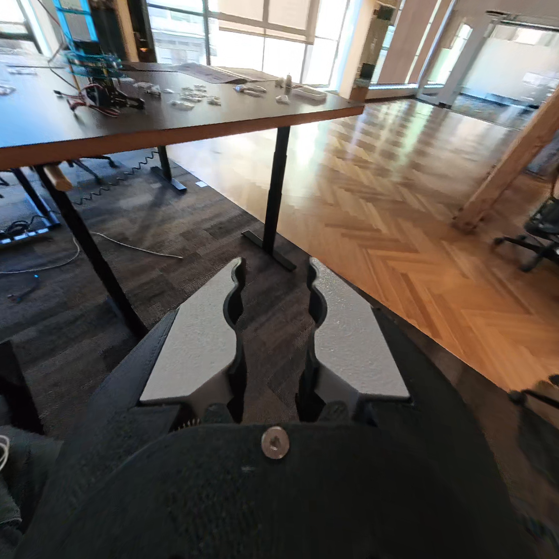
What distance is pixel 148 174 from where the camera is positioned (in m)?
2.44

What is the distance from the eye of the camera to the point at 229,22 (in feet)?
12.15

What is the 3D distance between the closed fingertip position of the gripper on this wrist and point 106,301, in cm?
159.9

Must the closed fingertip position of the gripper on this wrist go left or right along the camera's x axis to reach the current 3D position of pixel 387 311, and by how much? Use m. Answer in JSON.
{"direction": "right", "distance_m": 0.748}

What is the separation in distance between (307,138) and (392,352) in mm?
4643

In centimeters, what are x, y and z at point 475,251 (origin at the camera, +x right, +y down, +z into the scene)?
(194.1, -28.1, 231.8)

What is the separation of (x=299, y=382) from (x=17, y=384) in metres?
1.25

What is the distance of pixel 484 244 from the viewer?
7.989ft

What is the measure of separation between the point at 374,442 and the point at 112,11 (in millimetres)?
3972

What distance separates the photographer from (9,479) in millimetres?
244

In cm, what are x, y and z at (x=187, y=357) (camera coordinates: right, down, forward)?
(-2.9, 2.4, 7.4)

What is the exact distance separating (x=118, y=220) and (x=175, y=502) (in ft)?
7.53

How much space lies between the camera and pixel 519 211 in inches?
124.61

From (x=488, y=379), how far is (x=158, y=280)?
211.4 centimetres

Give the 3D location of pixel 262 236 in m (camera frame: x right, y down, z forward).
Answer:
(-0.146, -0.370, 2.009)

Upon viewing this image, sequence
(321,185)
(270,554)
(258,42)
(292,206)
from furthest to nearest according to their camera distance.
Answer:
1. (258,42)
2. (321,185)
3. (292,206)
4. (270,554)

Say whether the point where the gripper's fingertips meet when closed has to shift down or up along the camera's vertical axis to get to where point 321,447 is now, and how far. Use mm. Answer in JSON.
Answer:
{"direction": "down", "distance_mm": 49}

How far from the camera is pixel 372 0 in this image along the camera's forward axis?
4760 millimetres

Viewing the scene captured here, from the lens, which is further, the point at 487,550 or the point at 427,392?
the point at 427,392

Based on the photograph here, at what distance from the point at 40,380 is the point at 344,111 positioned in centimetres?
175.7

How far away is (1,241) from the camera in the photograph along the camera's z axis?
4.967ft

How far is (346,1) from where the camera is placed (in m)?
4.90

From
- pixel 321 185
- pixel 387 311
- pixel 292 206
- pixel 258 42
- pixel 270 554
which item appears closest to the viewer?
pixel 270 554

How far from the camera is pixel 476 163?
435.3 cm

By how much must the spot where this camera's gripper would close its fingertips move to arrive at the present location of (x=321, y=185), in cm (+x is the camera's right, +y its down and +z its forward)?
(50.4, -111.3, 266.8)

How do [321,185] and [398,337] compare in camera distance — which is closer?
[398,337]

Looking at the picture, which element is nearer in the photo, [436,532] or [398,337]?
[436,532]
